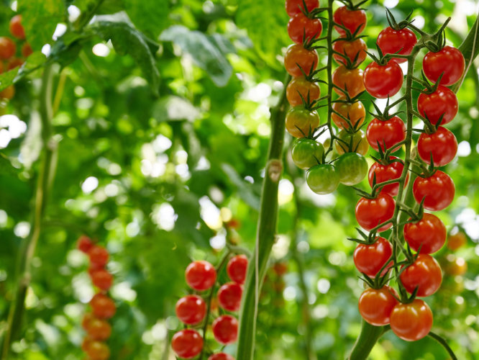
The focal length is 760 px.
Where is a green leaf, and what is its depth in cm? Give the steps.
Pixel: (201, 52)
Edge pixels: (170, 27), (229, 76)
Span in the image = √((229 - 170)² + (76 - 27)²) = 77 px
Actual span ≈ 8.5 cm
Distance from the camera = focal length × actual span / span in the image = 760 × 8.5 / 77 = 83.9 cm
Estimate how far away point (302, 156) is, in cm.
56.7
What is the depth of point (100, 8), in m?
0.778
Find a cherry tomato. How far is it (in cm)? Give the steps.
Pixel: (422, 276)
Edge pixels: (408, 291), (436, 261)
Span in the image = √((436 - 408)² + (291 - 261)²) = 41 px
Actual span ≈ 2.7 cm
Distance from the camera = focal length × actual span / span in the image = 760 × 2.7 / 41 = 50.0 cm
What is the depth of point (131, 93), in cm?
111.6
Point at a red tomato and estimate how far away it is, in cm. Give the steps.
Pixel: (411, 320)
Edge pixels: (391, 328), (431, 312)
Span in the image = √((431 - 391)² + (328 - 312)²) = 43 px
Actual span ≈ 2.8 cm
Distance from the camera = focal length × actual span / span in the image = 760 × 2.8 / 43 = 49.5 cm
